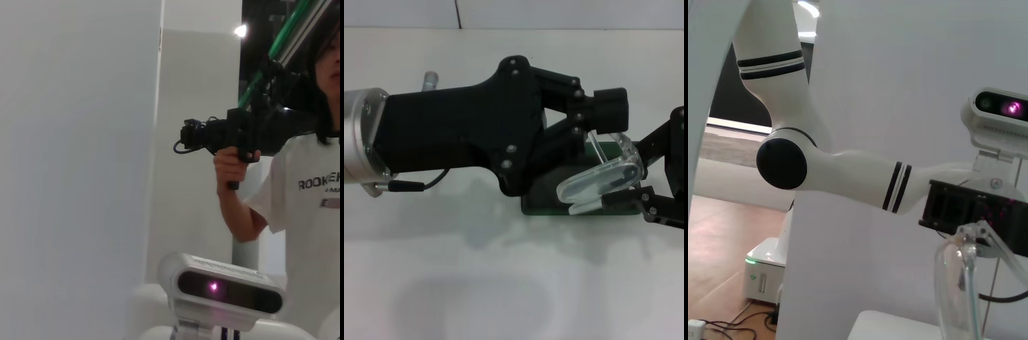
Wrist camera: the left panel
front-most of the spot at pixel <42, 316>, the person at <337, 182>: the spot at pixel <42, 316>
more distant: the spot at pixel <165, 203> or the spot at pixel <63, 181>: the spot at pixel <165, 203>
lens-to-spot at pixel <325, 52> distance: 102.1 cm
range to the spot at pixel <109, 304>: 75.4 cm
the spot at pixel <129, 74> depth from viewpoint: 81.4 cm
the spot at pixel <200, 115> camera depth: 175.9 cm
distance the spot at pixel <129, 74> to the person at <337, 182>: 53.1 cm
